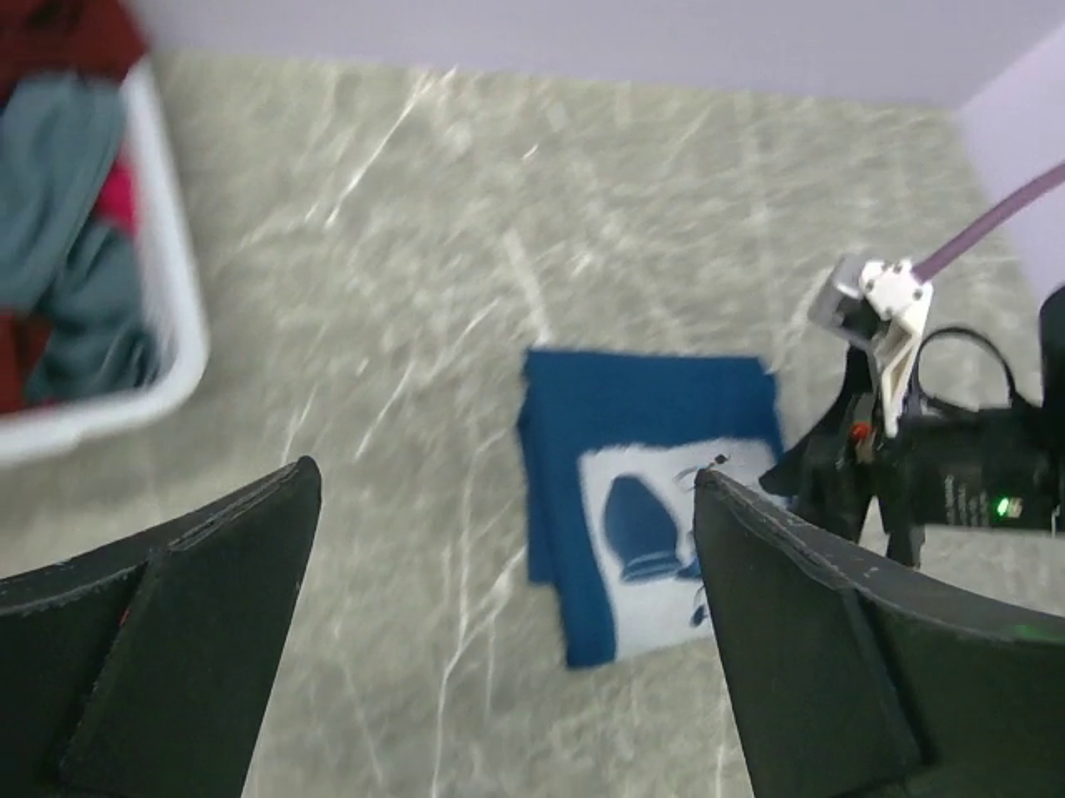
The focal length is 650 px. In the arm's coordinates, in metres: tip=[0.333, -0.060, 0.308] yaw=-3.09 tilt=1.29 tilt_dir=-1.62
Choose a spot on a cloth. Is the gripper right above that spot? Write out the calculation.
Cloth: pixel (619, 431)
Spot straight below the gripper: (367, 599)
Offset right in the picture ~ 0.173 m
Offset up in the picture ~ 0.128 m
Picture right, in the arm's axes = (cos(yaw), sin(yaw)) = (cos(-3.09), sin(-3.09)) = (-0.999, -0.052)
Picture up, in the arm's axes = (-sin(yaw), cos(yaw)) = (0.052, -0.999)
Move = offset right * picture right + offset up * picture up = 0.173 * (-0.999, -0.052) + 0.128 * (0.052, -0.999) = (-0.166, -0.137) m
Target = tip + move = (0.333, -0.060) + (-0.166, -0.137) = (0.167, -0.197) m
Length of the move = sqrt((-0.166)**2 + (-0.137)**2) = 0.215 m
Lined up (within 0.02 m)? 0.215 >= 0.02, so no
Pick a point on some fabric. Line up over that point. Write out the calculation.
Fabric: pixel (69, 265)
Spot straight below the gripper: (367, 599)
Offset right in the picture ~ -0.183 m
Offset up in the picture ~ 0.159 m
Picture right, in the arm's axes = (cos(yaw), sin(yaw)) = (cos(-3.09), sin(-3.09)) = (-0.999, -0.052)
Picture up, in the arm's axes = (-sin(yaw), cos(yaw)) = (0.052, -0.999)
Move = offset right * picture right + offset up * picture up = -0.183 * (-0.999, -0.052) + 0.159 * (0.052, -0.999) = (0.191, -0.149) m
Target = tip + move = (0.333, -0.060) + (0.191, -0.149) = (0.524, -0.209) m
Length of the move = sqrt(0.191**2 + (-0.149)**2) = 0.242 m
Lined up already (within 0.02 m)? 0.242 >= 0.02, so no
